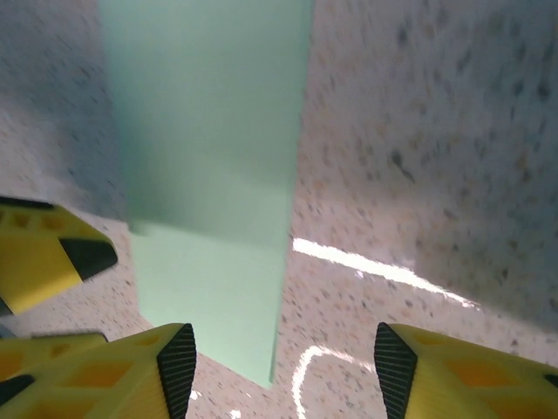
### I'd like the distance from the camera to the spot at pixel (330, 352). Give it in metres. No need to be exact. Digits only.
0.14

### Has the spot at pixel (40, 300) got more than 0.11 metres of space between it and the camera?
yes

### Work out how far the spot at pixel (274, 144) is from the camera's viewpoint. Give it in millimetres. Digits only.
117

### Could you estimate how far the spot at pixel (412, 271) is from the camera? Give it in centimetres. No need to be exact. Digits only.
11

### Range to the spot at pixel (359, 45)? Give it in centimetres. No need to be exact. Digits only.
9

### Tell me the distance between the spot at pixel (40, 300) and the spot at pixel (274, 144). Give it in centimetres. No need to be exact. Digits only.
14

